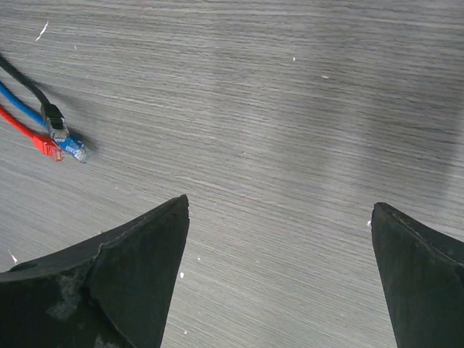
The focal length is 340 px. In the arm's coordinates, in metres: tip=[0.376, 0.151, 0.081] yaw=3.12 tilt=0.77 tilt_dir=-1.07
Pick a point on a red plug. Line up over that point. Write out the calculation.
Red plug: pixel (52, 151)
Spot straight below the gripper: (324, 173)
Offset right in the image ≈ -0.254 m
Offset up in the image ≈ -0.005 m (as if seen from straight overhead; perspective puts the point's pixel above the landing spot)
Image right, in the arm's axes = (cos(yaw), sin(yaw)) = (cos(3.12), sin(3.12)) = (-1.000, 0.022)
Image up, in the arm's axes = (-sin(yaw), cos(yaw)) = (-0.022, -1.000)
Move = offset right × image right + offset up × image up = -0.254 × (-1.000, 0.022) + (-0.005) × (-0.022, -1.000) = (0.254, -0.001) m
Goal = tip + move = (0.376, 0.151) + (0.254, -0.001) = (0.630, 0.150) m
Distance to move = √(0.254² + (-0.001)²) = 0.254 m
Already lined up (within 0.02 m)? 0.254 ≥ 0.02, so no
